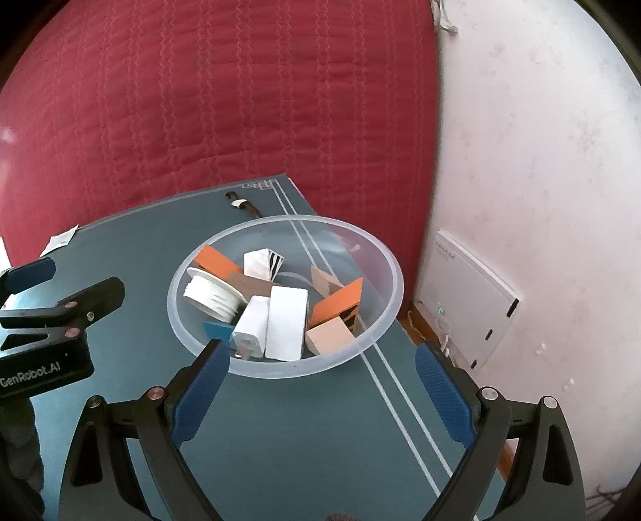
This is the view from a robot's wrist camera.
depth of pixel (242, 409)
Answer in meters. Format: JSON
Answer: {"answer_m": 0.155}
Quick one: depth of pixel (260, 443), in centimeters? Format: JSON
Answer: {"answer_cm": 13.5}
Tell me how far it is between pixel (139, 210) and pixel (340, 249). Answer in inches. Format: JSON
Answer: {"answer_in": 20.6}
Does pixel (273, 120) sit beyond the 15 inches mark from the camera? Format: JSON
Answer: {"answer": true}
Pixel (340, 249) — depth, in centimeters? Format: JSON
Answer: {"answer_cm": 30.4}
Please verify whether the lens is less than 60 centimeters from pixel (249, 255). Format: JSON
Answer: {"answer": true}
